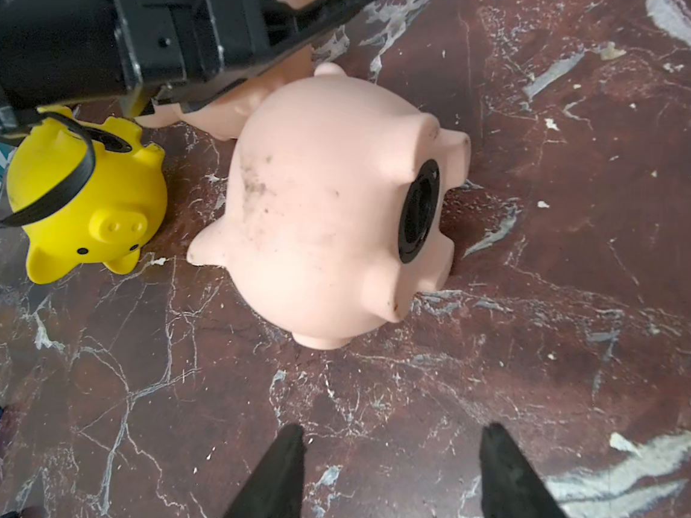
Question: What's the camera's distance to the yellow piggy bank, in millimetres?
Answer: 299 millimeters

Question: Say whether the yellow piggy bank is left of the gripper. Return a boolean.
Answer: true

